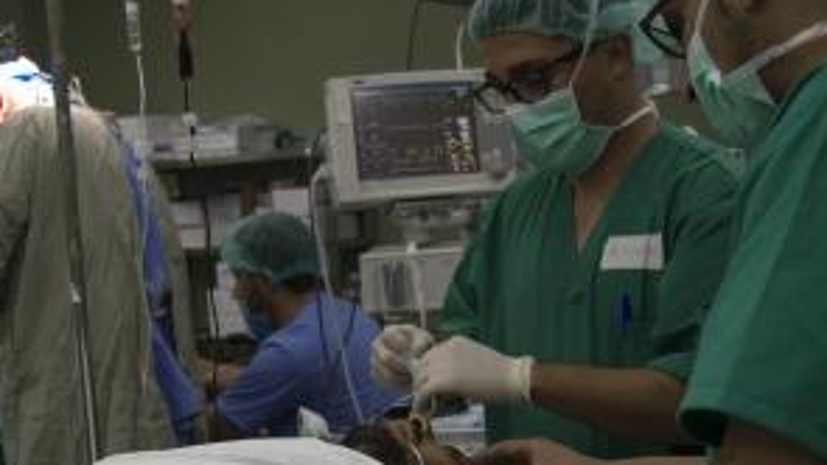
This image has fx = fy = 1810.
Query: Is the patient monitor's width bigger than 0.62 m? (Y/N)
Result: N.
Query: What's the camera depth reading for the iv stand at [54, 26]?
Result: Approximately 2.55 m.
Query: Which of these is closer to the viewer: the white face mask at [744, 82] or the patient monitor?
Result: The white face mask.
